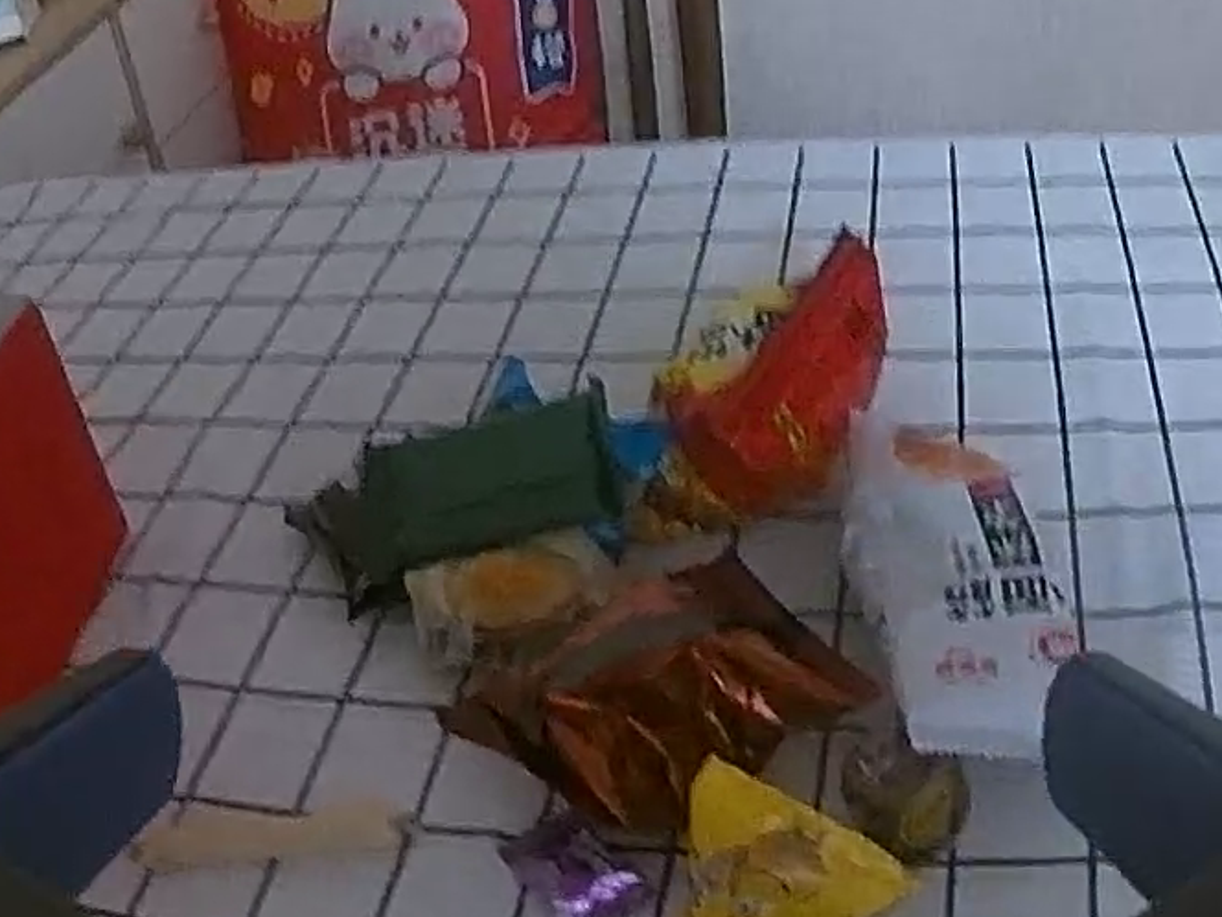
Question: If the frame were rotated by one half-turn, where would the dark green packet seen at [486, 490] sit relative to the copper foil pack, left or right?
Answer: Right

Question: If a box is put right beside the purple candy seen at [582, 871] on its right-hand side in the picture, is it horizontally closer to the white packet seen at [974, 591] than the purple candy seen at [582, 871] is?
Answer: Yes

Question: To put the red rabbit cushion seen at [403, 30] at the image centre by sliding the object itself, should it move right or left?
Answer: Right

Question: If the white packet seen at [974, 591] is tapped gently on its left side as the camera sees it, so it shifts a bit, are the dark green packet seen at [486, 490] and the white packet seen at [974, 591] closer together or further apart afterwards?
Answer: Further apart

